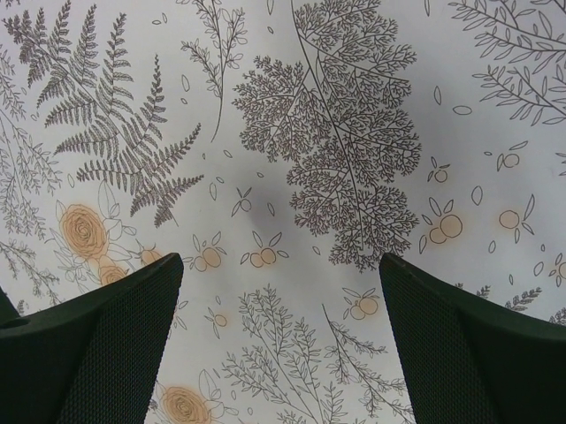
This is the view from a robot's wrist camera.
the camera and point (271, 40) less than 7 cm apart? no
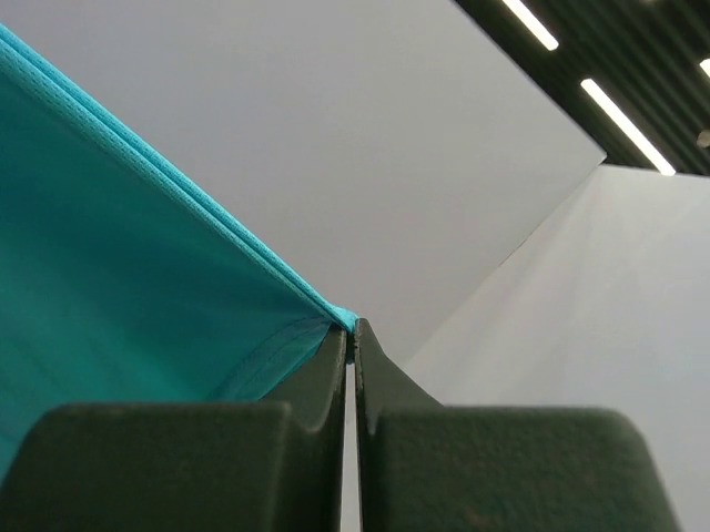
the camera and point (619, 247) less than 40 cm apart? no
